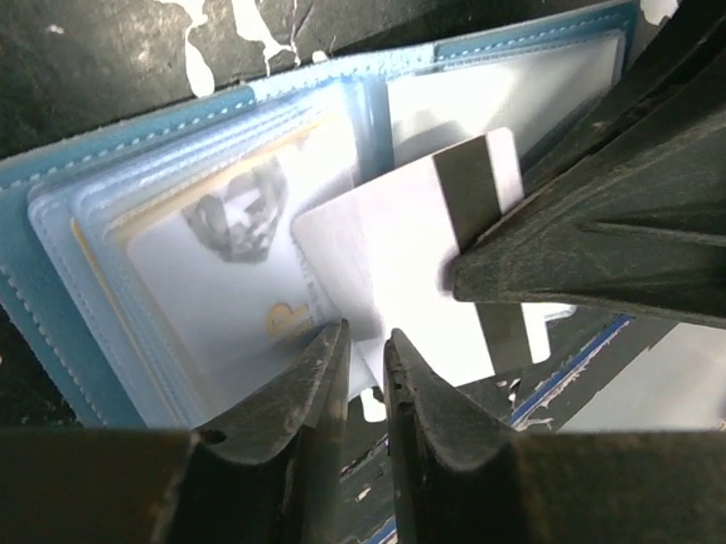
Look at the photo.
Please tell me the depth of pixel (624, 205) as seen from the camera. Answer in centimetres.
12.4 cm.
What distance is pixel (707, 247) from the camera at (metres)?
0.132 m.
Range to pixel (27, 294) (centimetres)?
10.3 cm.
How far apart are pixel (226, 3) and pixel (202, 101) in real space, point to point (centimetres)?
1.9 cm.
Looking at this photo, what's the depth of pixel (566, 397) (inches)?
12.1 in.
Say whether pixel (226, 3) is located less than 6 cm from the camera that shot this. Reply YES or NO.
NO.
